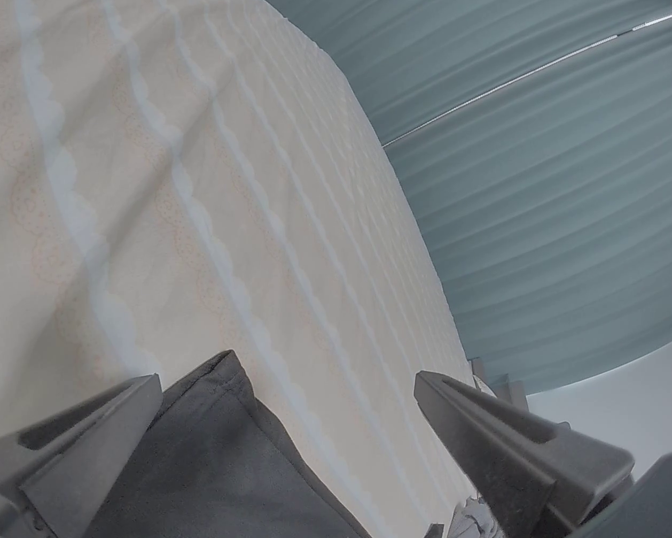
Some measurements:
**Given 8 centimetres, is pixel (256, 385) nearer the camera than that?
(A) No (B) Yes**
(A) No

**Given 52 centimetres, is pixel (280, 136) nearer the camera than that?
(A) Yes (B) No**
(A) Yes

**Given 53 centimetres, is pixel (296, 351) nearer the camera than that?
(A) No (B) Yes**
(B) Yes

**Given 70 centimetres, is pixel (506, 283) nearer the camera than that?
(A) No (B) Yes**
(A) No

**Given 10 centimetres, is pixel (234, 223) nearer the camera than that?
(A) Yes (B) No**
(B) No

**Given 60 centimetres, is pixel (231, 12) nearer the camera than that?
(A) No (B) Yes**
(B) Yes

